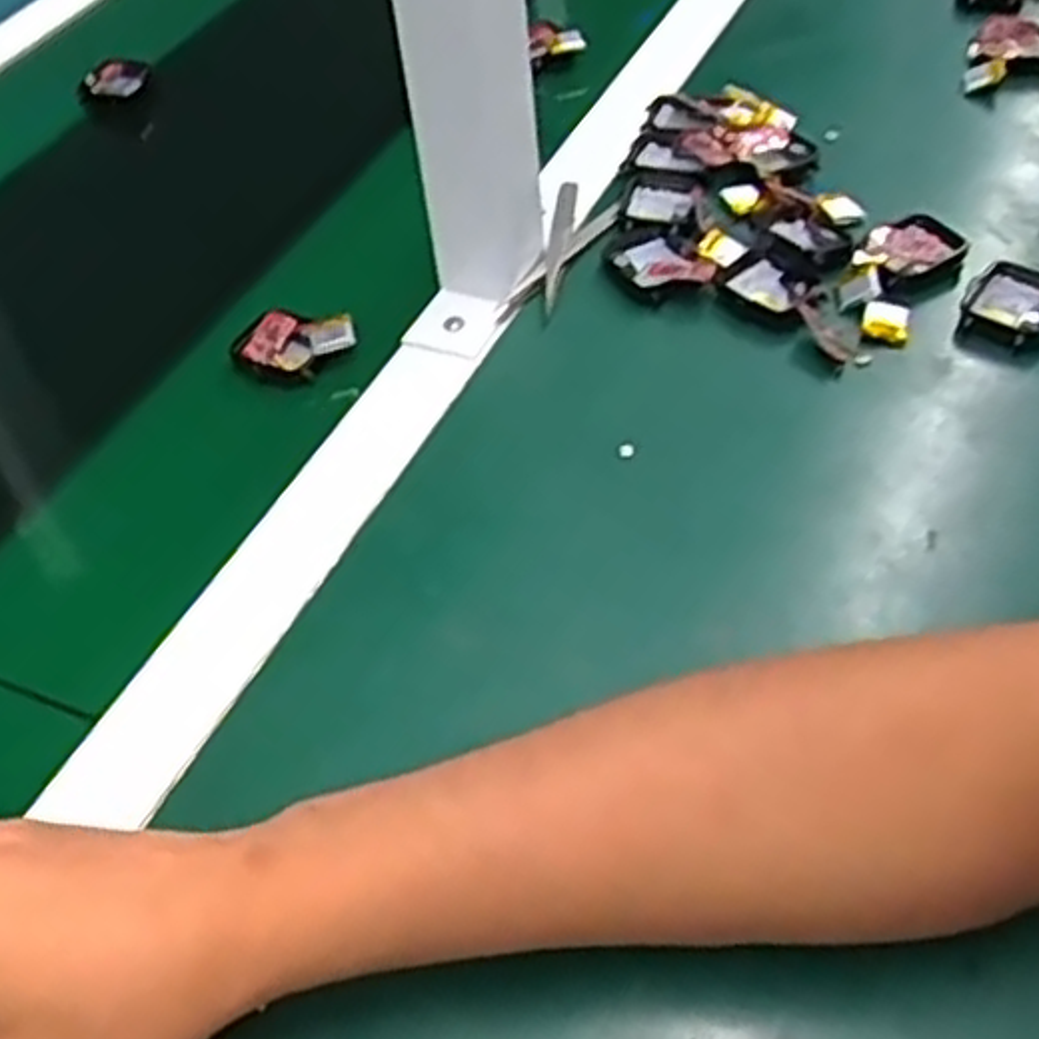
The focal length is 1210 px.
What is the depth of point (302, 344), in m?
0.561
